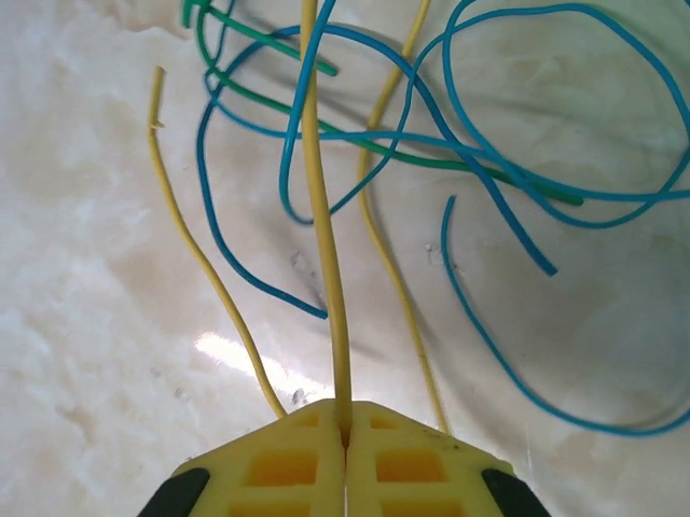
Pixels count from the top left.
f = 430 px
Please identify which of the spot at pixel [231, 419] and the spot at pixel [649, 181] is nearest the camera. spot at pixel [649, 181]
Let me know the depth of the spot at pixel [340, 18]. Report lengths in centimeters. Number only. 15.5
Say the depth of the spot at pixel [311, 263]. Report lengths in centimeters. Number only. 16.2
Who's closer to the camera, the spot at pixel [210, 150] or the spot at pixel [583, 117]? spot at pixel [583, 117]
Depth estimate for the spot at pixel [526, 457], please. Report lengths in centimeters. Number only. 14.3
Give an estimate of the distance between the spot at pixel [231, 419] and the spot at pixel [210, 150]. Report lengths in centimeters. Number only. 11.1
